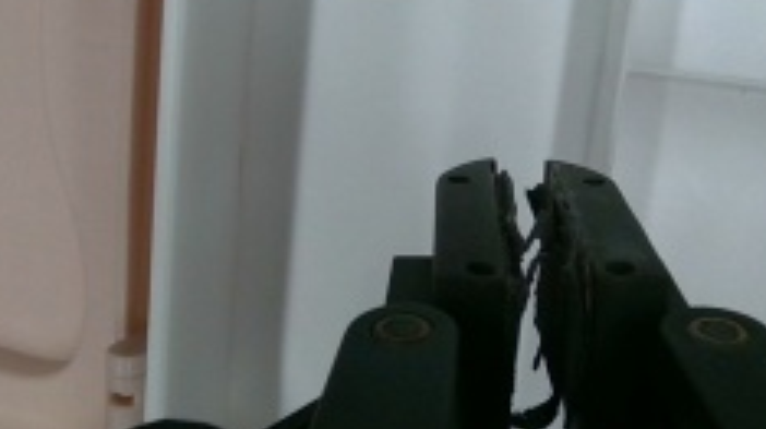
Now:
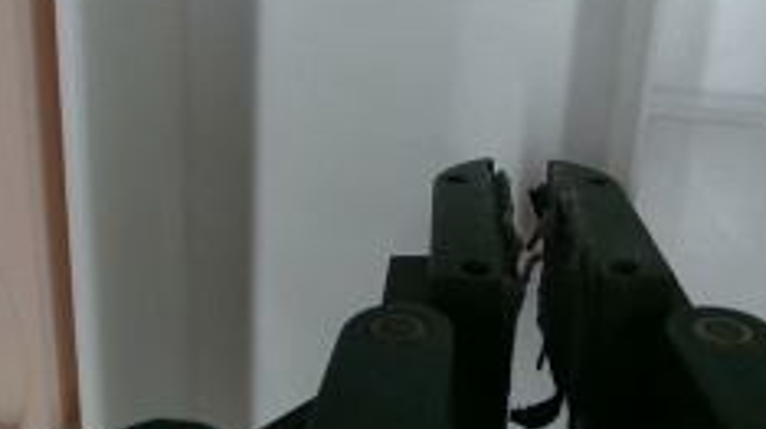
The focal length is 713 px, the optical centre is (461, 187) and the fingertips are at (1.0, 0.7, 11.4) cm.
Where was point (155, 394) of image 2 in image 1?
[204, 339]
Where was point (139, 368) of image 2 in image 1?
[194, 317]
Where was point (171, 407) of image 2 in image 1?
[212, 355]
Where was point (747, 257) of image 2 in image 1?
[711, 210]
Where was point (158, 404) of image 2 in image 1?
[204, 349]
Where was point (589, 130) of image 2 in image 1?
[579, 107]
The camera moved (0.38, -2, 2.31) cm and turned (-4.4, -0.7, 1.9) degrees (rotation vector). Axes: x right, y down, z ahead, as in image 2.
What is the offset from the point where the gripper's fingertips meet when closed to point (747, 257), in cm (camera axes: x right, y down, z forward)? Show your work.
Match in image 1: (711, 210)
Lens distortion: small
Without the rotation = (711, 210) rotated by (4.4, 0.7, -1.9) degrees = (721, 147)
Disparity in y = 147 - 257 = -110 px
Pixels from centre = 147 - 187 = -40 px
Depth = (focal length * move down - pixels from centre * move ahead) / disparity = (713 * (-2) - (-40) * 2.31) / (-110) = (-1426 - (-92.4)) / (-110) = -1333.6 / (-110) = 12.1 cm
Right of the camera = (x - centre x) * depth / focal length = (747 - 461) * 12.1 / 713 = 4.9 cm
Down from the camera = (y - centre y) * depth / focal length = (257 - 187) * 12.1 / 713 = 1.2 cm
Offset = (right, down, depth) - fingertips = (4.9, 1.2, 12.1) - (1.0, 0.7, 11.4) = (3.9, 0.5, 0.7) cm
Would the fingertips close on that exact spot? maybe
